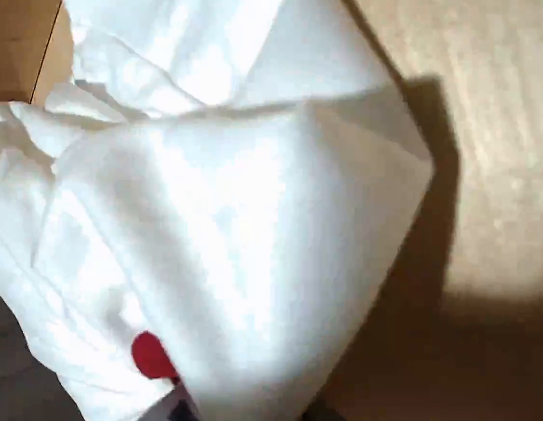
**Question:** What's the z-distance of the surface at (522, 364) from the camera?
**Answer:** 2.5 inches.

**Question:** Camera-to-surface at (431, 263) range?
**Answer:** 2.9 inches.

**Question:** 2 inches — is the surface at (370, 15) closer than that to the camera? Answer yes or no.
**Answer:** No.

**Question:** quick check: the surface at (412, 386) or the surface at (48, 415) closer to cam?
**Answer:** The surface at (412, 386).

